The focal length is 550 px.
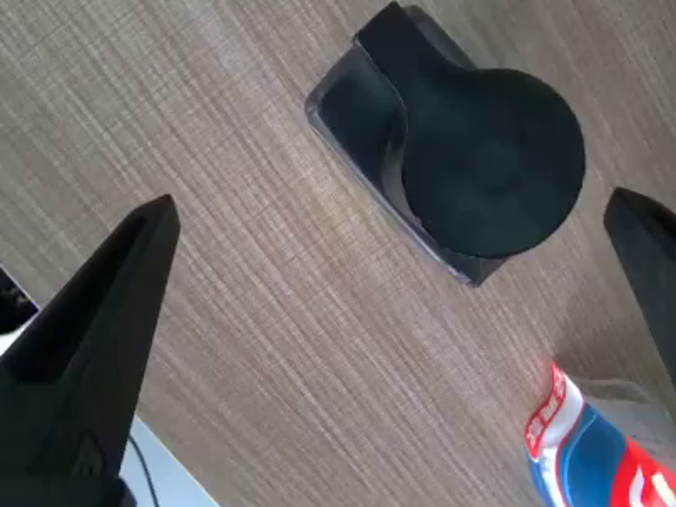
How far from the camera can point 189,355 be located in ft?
0.733

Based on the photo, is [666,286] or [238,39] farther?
[238,39]

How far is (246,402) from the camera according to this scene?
229mm

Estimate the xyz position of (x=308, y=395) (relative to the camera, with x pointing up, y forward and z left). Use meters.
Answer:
(-0.059, 0.230, 0.012)

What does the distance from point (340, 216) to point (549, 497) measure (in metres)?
0.143

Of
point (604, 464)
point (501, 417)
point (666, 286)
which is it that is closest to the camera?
point (666, 286)

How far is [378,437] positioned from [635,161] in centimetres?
15.7

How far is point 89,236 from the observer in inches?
8.33

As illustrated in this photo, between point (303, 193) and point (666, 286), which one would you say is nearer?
point (666, 286)

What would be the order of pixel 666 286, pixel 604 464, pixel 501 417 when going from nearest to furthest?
pixel 666 286, pixel 604 464, pixel 501 417

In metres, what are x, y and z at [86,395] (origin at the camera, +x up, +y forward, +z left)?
(-0.020, 0.078, 0.036)

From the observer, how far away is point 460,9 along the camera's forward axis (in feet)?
0.662

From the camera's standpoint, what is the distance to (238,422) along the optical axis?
0.231 m

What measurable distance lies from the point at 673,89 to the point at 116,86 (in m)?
0.217

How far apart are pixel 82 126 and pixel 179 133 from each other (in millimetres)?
36

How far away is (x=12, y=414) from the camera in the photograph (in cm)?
7.1

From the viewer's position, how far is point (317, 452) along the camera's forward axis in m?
0.236

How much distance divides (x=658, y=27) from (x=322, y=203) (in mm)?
149

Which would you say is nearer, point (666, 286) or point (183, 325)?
point (666, 286)

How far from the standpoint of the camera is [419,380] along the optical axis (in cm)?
23.1

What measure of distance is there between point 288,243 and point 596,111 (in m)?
0.133

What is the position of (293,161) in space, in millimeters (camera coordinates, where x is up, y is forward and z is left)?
(36, 210, 17)

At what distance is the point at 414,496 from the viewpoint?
0.796 ft
